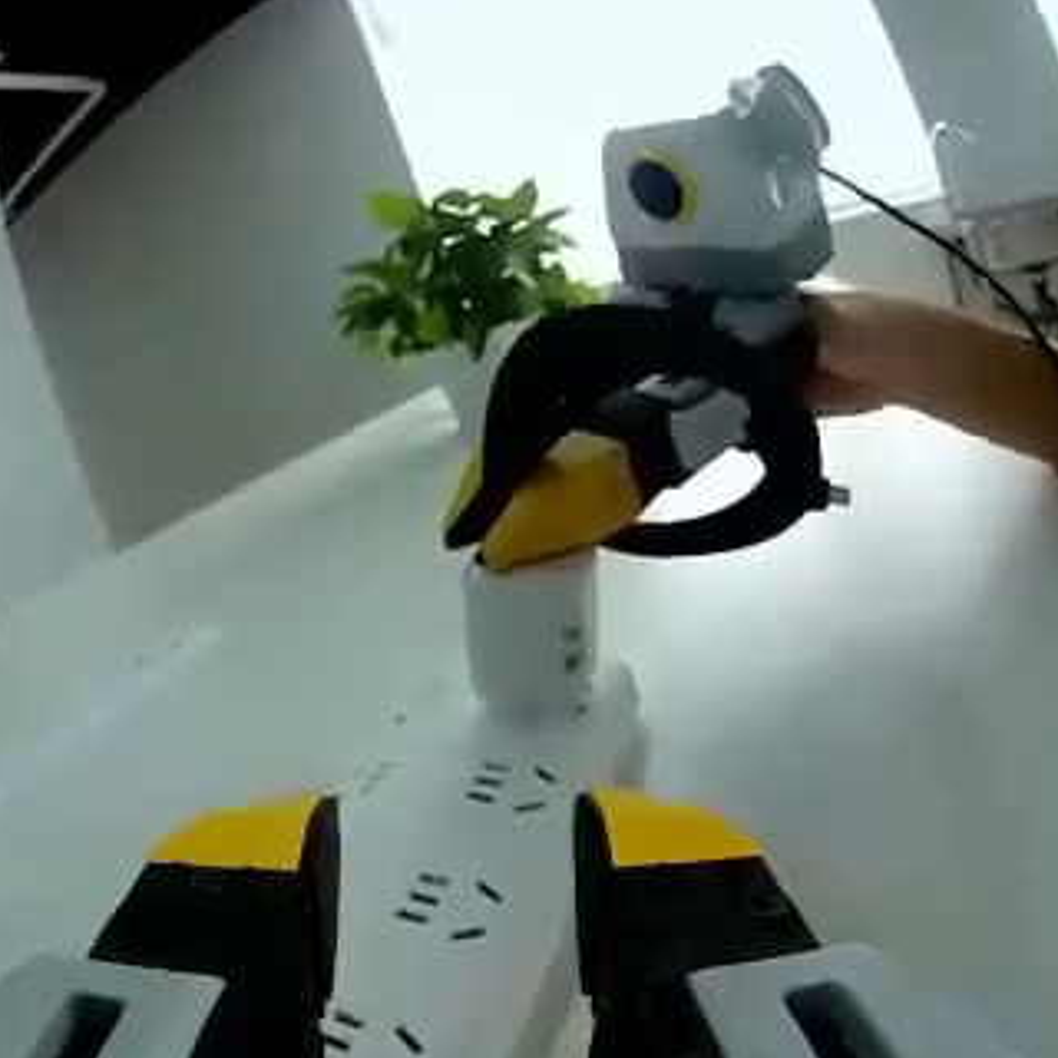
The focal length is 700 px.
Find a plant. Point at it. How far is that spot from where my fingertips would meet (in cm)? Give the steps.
Where the fingertips would meet: at (424, 742), depth ≈ 12.4 cm
Plant: at (467, 262), depth ≈ 91.3 cm
Ahead = object depth - fingertip depth = 91.3 - 12.4 = 78.9 cm
Right of the fingertips ≈ 4.3 cm
Down from the fingertips ≈ -33.4 cm
Straight-line distance = sqrt(ahead^2 + right^2 + down^2) = sqrt(78.9^2 + 4.3^2 + (-33.4)^2) = 85.8 cm
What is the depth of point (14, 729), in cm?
41.7
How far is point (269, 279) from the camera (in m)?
2.73
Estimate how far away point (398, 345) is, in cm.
104.2
